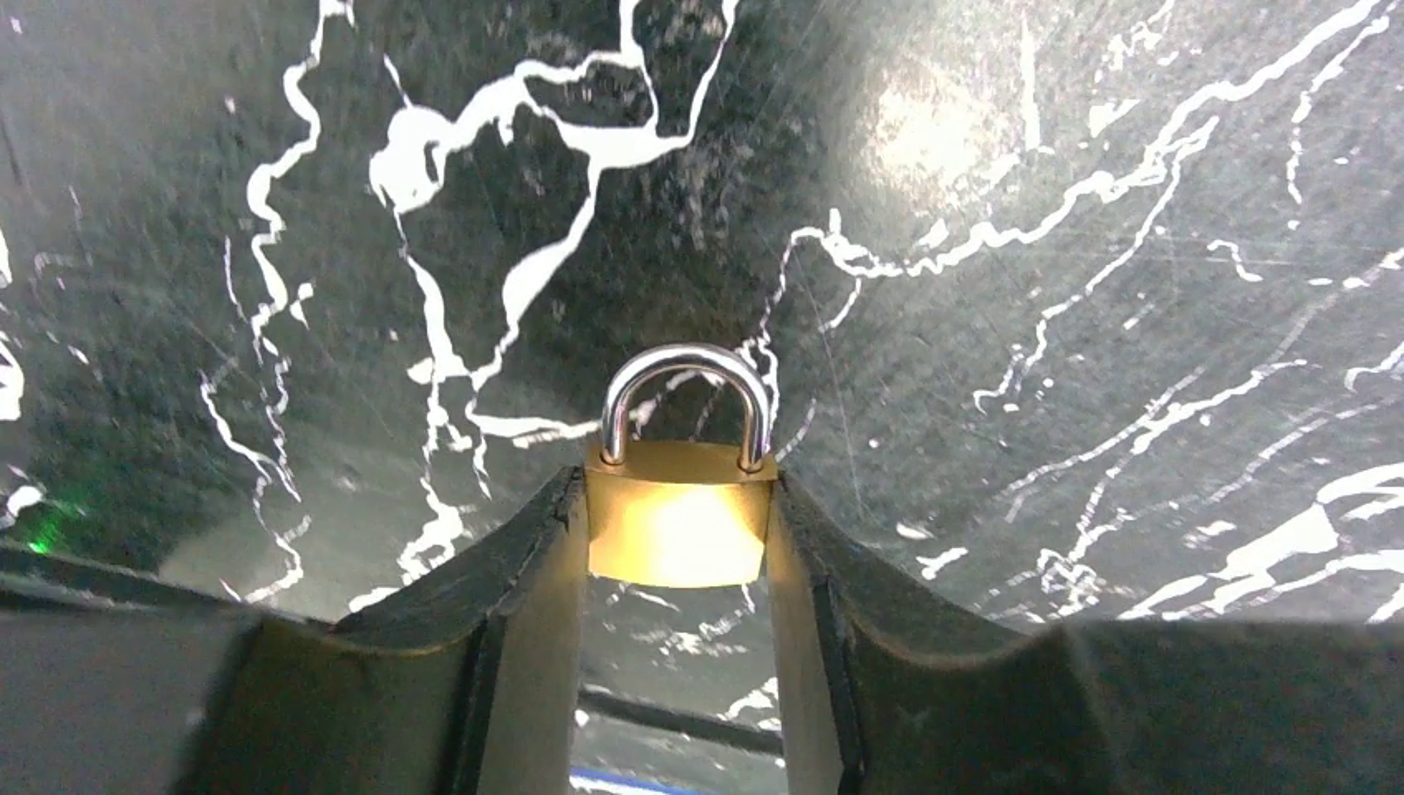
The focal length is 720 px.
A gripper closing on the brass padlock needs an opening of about 0.037 m.
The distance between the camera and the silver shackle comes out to 0.130 m.
